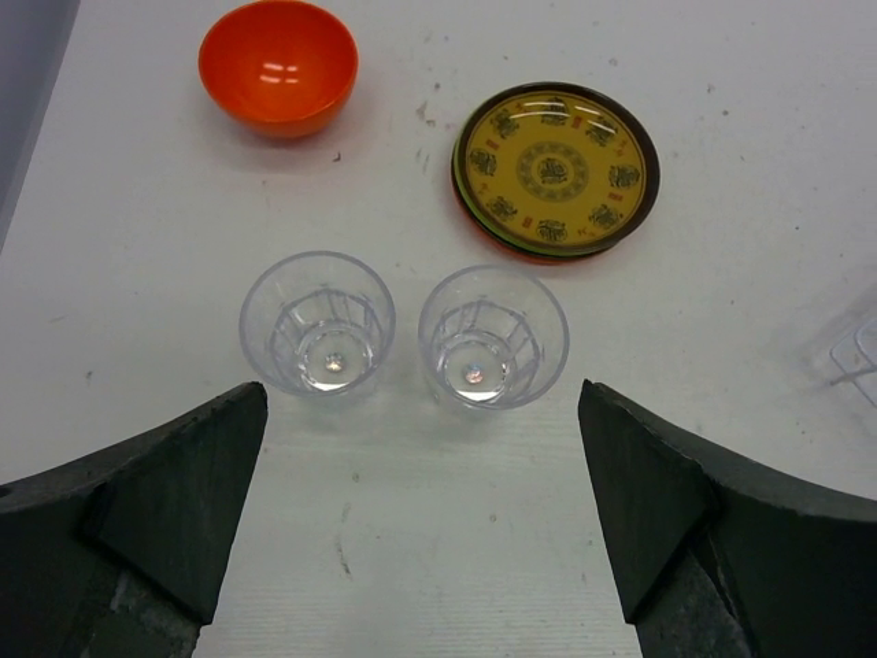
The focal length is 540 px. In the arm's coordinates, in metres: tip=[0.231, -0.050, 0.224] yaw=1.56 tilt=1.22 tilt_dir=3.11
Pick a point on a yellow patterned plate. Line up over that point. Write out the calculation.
Yellow patterned plate: at (555, 165)
Spot straight below the gripper: (410, 490)
Offset right in the picture ≈ 0.106 m
Offset up in the picture ≈ 0.239 m
Picture right, in the arm's axes = (cos(yaw), sin(yaw)) = (cos(1.56), sin(1.56)) = (0.011, 1.000)
Picture up, in the arm's axes = (-sin(yaw), cos(yaw)) = (-1.000, 0.011)
Move = offset right × picture right + offset up × picture up = 0.106 × (0.011, 1.000) + 0.239 × (-1.000, 0.011) = (-0.238, 0.109) m
Goal = tip + move = (0.231, -0.050) + (-0.238, 0.109) = (-0.007, 0.059) m
Distance to move = √((-0.238)² + 0.109²) = 0.262 m
Already lined up (within 0.02 m)? 0.262 ≥ 0.02, so no
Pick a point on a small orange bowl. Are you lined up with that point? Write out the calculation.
Small orange bowl: at (278, 61)
Spot straight below the gripper: (410, 490)
Offset right in the picture ≈ -0.108 m
Offset up in the picture ≈ 0.314 m
Picture right, in the arm's axes = (cos(yaw), sin(yaw)) = (cos(1.56), sin(1.56)) = (0.011, 1.000)
Picture up, in the arm's axes = (-sin(yaw), cos(yaw)) = (-1.000, 0.011)
Move = offset right × picture right + offset up × picture up = -0.108 × (0.011, 1.000) + 0.314 × (-1.000, 0.011) = (-0.315, -0.105) m
Goal = tip + move = (0.231, -0.050) + (-0.315, -0.105) = (-0.084, -0.155) m
Distance to move = √((-0.315)² + (-0.105)²) = 0.332 m
Lined up (within 0.02 m)? 0.332 ≥ 0.02, so no
